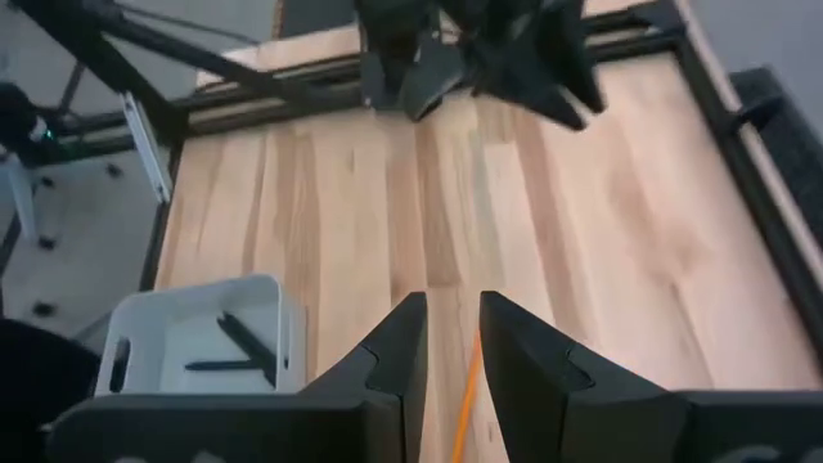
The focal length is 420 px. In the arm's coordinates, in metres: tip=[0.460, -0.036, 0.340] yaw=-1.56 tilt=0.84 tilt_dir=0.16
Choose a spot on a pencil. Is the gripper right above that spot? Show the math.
Pencil: at (464, 404)
Where the gripper would land: (479, 409)
Error right in the picture ≈ -0.014 m
Error up in the picture ≈ 0.005 m
Picture right, in the arm's axes = (cos(yaw), sin(yaw)) = (cos(-1.56), sin(-1.56)) = (0.011, -1.000)
Picture up, in the arm's axes = (-sin(yaw), cos(yaw)) = (1.000, 0.011)
Move = error right × picture right + error up × picture up = -0.014 × (0.011, -1.000) + 0.005 × (1.000, 0.011) = (0.005, 0.014) m
New position = tip + move = (0.460, -0.036) + (0.005, 0.014) = (0.465, -0.022) m
Distance to move = √(0.005² + 0.014²) = 0.015 m
Lined up (within 0.02 m)? 0.015 < 0.02, so yes
